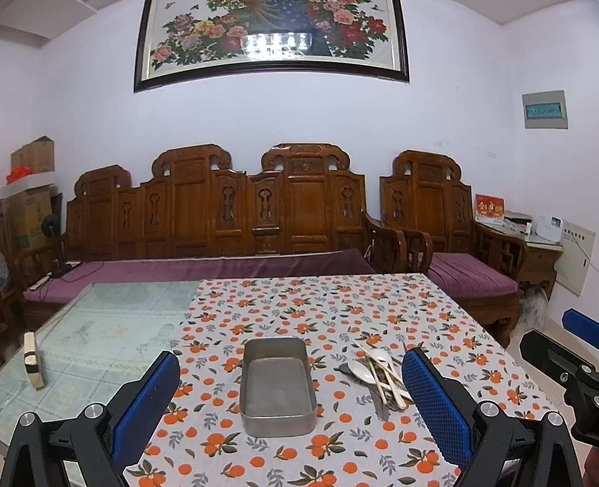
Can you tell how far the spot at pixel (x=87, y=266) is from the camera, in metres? 1.43 m
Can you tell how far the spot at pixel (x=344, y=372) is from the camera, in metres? 0.51 m
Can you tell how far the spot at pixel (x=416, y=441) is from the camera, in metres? 0.33 m
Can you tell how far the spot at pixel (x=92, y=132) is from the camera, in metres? 1.46 m
